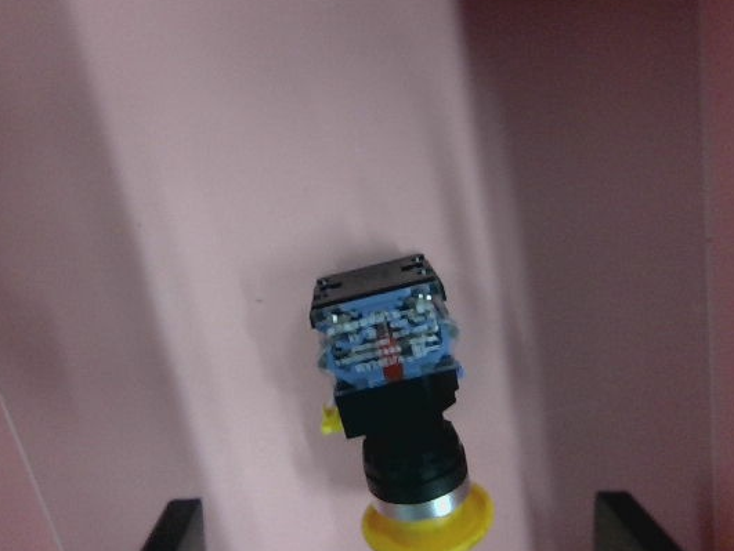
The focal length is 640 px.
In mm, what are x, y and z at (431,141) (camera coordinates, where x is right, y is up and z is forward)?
(17, 36, 174)

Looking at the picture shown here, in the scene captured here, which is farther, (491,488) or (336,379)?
(491,488)

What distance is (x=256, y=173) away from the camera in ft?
0.575

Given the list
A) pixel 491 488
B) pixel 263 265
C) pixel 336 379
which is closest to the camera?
pixel 336 379

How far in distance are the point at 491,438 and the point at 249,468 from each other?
0.076 m

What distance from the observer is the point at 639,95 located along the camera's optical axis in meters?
0.172

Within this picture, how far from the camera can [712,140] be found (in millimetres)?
174

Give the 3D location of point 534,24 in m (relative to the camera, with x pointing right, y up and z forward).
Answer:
(0.043, 0.065, 0.166)

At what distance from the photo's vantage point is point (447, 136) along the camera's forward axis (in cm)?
17.4

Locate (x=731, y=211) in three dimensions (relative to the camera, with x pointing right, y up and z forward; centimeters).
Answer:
(9.7, 1.7, 17.4)

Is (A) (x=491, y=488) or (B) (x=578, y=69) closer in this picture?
(B) (x=578, y=69)

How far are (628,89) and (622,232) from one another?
0.127 ft

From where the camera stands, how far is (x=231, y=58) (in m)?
0.167

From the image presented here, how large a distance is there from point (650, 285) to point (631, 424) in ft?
0.147

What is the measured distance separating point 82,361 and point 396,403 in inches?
3.81

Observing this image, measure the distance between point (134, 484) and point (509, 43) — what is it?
0.171 m

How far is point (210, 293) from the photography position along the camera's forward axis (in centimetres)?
18.4

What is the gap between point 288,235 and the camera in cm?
18.0

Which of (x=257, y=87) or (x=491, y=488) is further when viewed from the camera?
(x=491, y=488)

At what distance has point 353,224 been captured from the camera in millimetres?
180

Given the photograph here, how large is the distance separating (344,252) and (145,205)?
5.7 centimetres

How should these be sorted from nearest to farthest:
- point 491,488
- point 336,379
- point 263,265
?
point 336,379 < point 263,265 < point 491,488

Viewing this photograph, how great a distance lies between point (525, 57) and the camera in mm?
168
